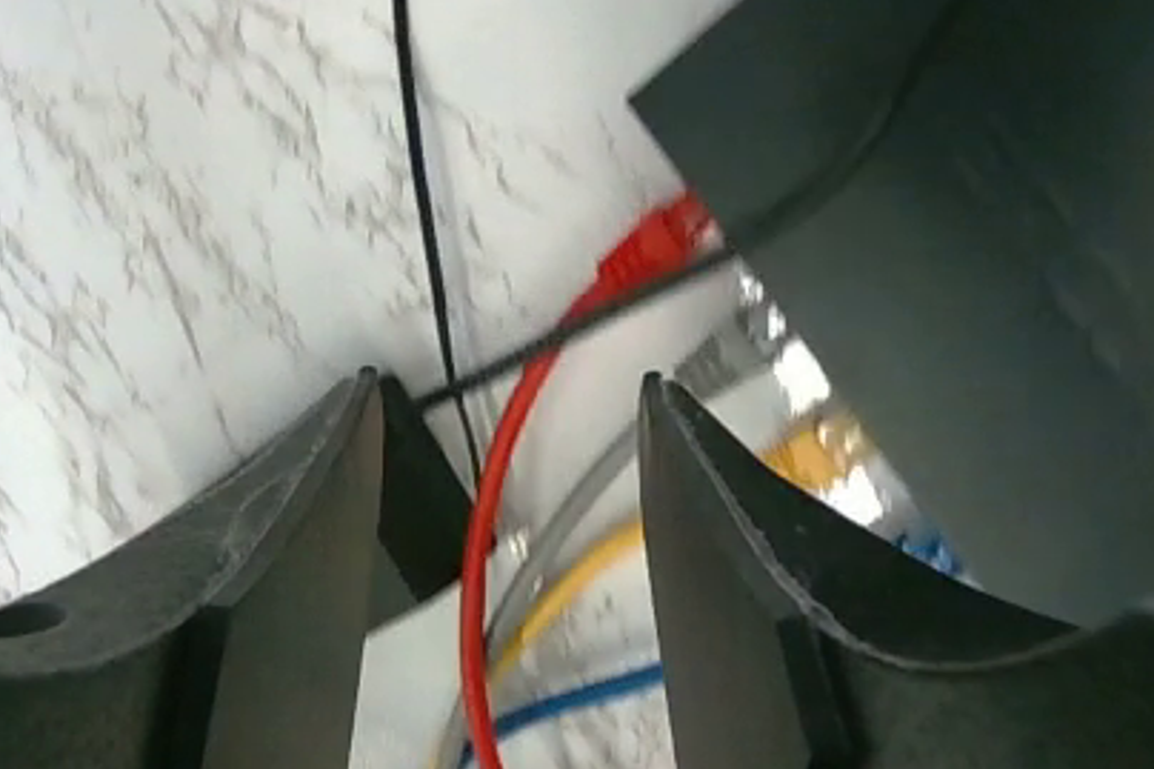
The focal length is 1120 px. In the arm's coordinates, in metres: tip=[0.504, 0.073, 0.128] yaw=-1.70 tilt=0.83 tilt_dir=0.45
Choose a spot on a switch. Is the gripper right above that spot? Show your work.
Switch: at (1069, 221)
Where the gripper would land: (739, 275)
Error right in the picture ≈ 0.059 m
Error up in the picture ≈ 0.017 m
Picture right, in the arm's axes = (cos(yaw), sin(yaw)) = (cos(-1.70), sin(-1.70)) = (-0.129, -0.992)
Picture up, in the arm's axes = (-sin(yaw), cos(yaw)) = (0.992, -0.129)
Move = error right * picture right + error up * picture up = 0.059 * (-0.129, -0.992) + 0.017 * (0.992, -0.129) = (0.009, -0.061) m
New position = tip + move = (0.504, 0.073) + (0.009, -0.061) = (0.513, 0.012) m
Length of the move = sqrt(0.009^2 + (-0.061)^2) = 0.062 m
Lined up (within 0.02 m)? 0.062 >= 0.02, so no
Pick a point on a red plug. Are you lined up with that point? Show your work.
Red plug: at (655, 241)
Where the gripper would land: (739, 275)
Error right in the picture ≈ -0.023 m
Error up in the picture ≈ 0.003 m
Picture right, in the arm's axes = (cos(yaw), sin(yaw)) = (cos(-1.70), sin(-1.70)) = (-0.129, -0.992)
Picture up, in the arm's axes = (-sin(yaw), cos(yaw)) = (0.992, -0.129)
Move = error right * picture right + error up * picture up = -0.023 * (-0.129, -0.992) + 0.003 * (0.992, -0.129) = (0.006, 0.022) m
New position = tip + move = (0.504, 0.073) + (0.006, 0.022) = (0.510, 0.095) m
Length of the move = sqrt(0.006^2 + 0.022^2) = 0.023 m
Lined up (within 0.02 m)? 0.023 >= 0.02, so no
